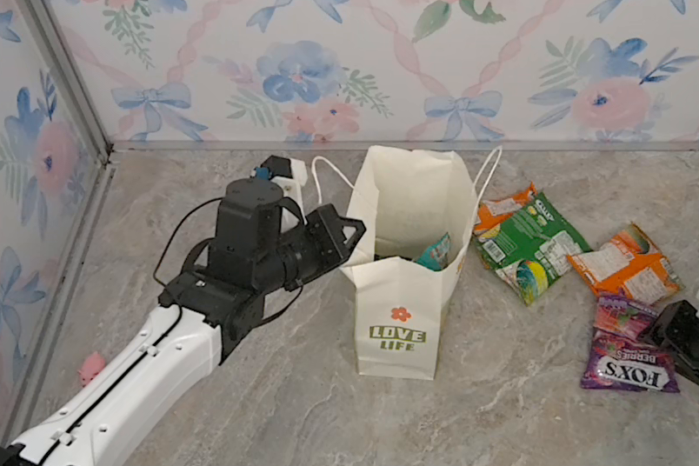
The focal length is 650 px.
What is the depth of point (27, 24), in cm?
101.6
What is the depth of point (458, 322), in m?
1.000
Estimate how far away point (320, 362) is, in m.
0.954
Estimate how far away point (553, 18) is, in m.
1.062
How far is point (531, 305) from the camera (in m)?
1.020
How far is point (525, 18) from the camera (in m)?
1.064
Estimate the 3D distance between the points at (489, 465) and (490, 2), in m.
0.701
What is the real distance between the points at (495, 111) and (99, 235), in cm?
74.6
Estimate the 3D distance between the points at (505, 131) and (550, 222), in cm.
25.4
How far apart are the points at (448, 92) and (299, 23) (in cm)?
29.6
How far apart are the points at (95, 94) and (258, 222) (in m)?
0.713
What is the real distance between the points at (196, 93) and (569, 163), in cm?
70.0
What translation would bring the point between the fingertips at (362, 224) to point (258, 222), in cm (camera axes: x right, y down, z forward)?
-9.6, -0.6, -19.1
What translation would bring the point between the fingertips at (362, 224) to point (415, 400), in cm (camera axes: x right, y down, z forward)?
7.3, 25.1, 10.5
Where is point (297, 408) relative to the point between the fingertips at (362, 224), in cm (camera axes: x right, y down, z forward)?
-9.2, 26.0, 10.0
